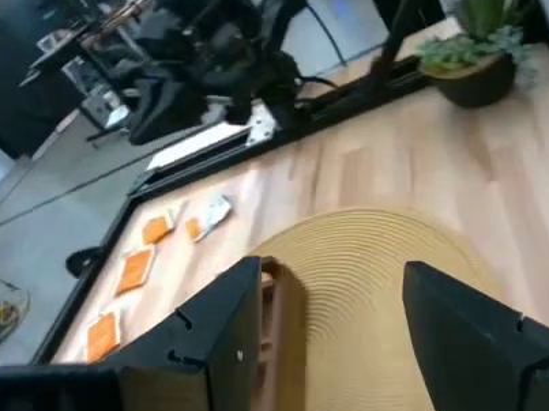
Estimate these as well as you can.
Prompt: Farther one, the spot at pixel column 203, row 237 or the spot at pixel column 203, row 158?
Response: spot at pixel column 203, row 158

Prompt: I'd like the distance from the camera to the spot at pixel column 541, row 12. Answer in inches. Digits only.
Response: 18.5

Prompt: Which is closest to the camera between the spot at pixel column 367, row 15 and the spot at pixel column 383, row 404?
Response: spot at pixel column 383, row 404

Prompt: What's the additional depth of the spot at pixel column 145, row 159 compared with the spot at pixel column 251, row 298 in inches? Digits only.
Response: 136.3

